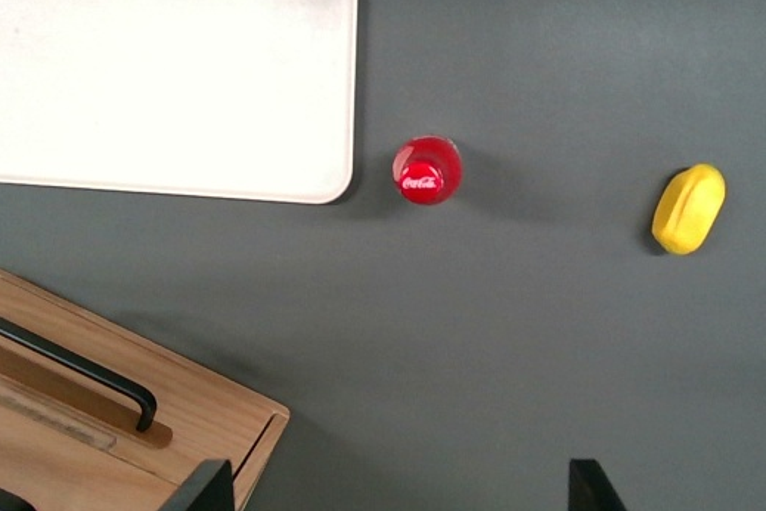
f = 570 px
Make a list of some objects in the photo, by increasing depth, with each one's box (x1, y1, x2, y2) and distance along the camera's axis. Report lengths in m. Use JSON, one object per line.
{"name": "red coca-cola bottle", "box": [393, 136, 462, 205], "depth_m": 0.350}
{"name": "yellow oblong object", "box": [652, 164, 726, 254], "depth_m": 0.489}

